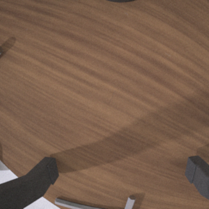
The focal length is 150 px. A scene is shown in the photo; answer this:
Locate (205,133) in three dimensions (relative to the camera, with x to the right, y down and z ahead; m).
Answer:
(0.084, 0.025, 0.104)

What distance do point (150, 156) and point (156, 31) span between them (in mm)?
98

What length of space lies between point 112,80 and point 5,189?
102mm

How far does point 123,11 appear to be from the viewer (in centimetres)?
9.8

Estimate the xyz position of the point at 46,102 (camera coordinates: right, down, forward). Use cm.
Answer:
(-4.5, -0.2, 11.1)

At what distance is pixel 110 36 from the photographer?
10.1cm

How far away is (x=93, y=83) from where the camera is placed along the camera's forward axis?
10.6 cm

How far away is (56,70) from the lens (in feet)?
0.352

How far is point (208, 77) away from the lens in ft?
0.322

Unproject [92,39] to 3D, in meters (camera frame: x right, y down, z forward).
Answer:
(-0.009, -0.047, 0.102)

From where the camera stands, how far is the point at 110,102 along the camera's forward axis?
0.107 metres

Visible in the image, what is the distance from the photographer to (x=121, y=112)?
4.23 inches

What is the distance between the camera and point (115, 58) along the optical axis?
0.337 ft

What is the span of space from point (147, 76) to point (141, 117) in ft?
0.098

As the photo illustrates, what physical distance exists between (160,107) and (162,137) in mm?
24

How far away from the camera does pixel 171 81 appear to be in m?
0.102
